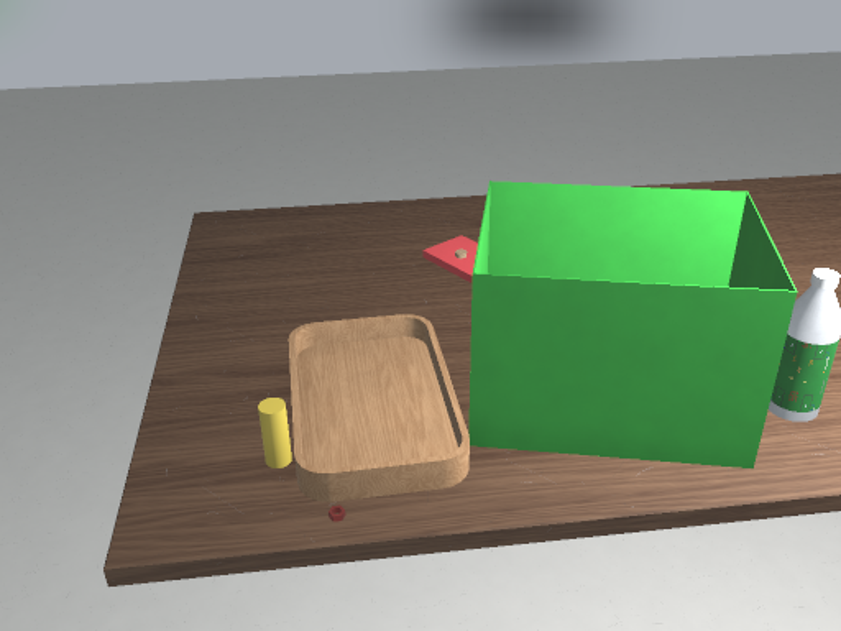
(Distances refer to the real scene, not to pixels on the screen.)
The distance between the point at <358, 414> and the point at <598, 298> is 35 centimeters.
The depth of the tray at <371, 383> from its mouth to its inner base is 3 centimeters.
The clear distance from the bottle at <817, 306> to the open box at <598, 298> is 4 centimeters.
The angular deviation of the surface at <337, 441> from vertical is 90 degrees.
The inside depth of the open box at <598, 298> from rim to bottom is 24 centimeters.
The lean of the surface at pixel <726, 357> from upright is 0 degrees.
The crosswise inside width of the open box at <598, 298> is 26 centimeters.
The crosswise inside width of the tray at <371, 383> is 19 centimeters.
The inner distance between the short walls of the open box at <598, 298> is 33 centimeters.
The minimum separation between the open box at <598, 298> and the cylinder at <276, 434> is 22 centimeters.
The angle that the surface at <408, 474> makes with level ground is 89 degrees.
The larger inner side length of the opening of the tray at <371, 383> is 31 centimeters.
